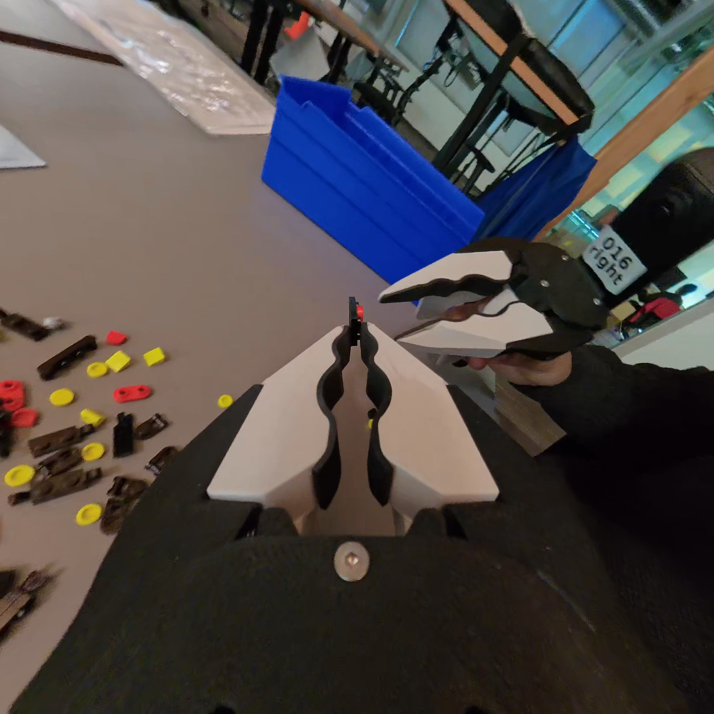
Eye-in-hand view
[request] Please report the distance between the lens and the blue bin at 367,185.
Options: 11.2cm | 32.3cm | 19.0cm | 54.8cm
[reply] 32.3cm
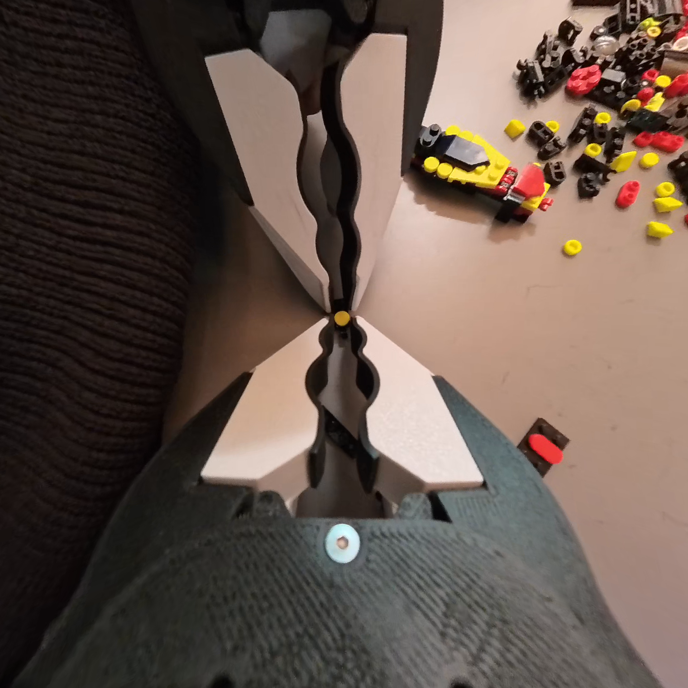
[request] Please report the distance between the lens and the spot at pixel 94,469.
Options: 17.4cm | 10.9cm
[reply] 10.9cm
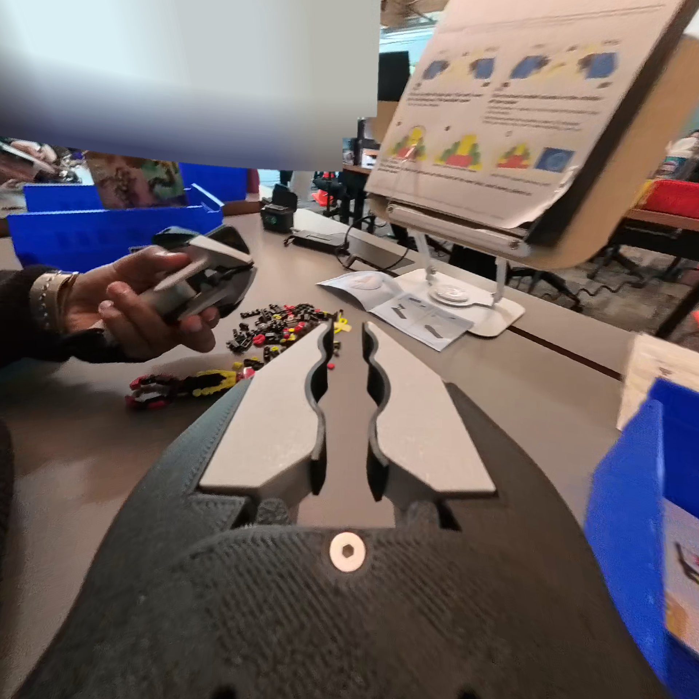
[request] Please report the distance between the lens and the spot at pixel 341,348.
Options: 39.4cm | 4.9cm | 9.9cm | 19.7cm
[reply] 39.4cm
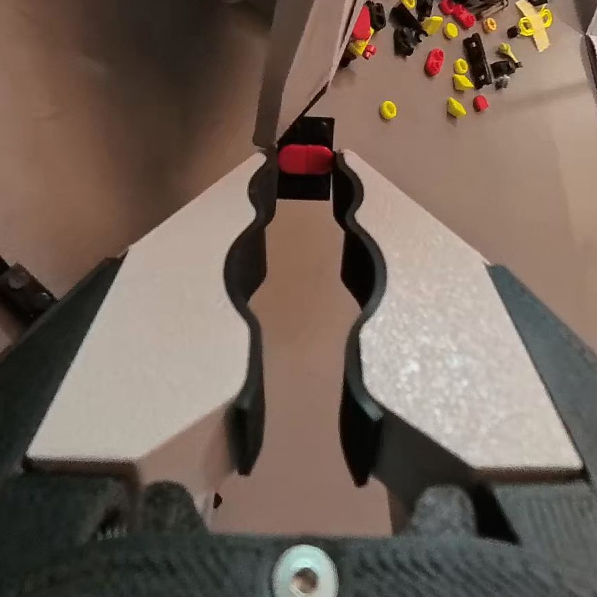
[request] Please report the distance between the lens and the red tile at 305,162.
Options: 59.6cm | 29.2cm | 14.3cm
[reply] 14.3cm
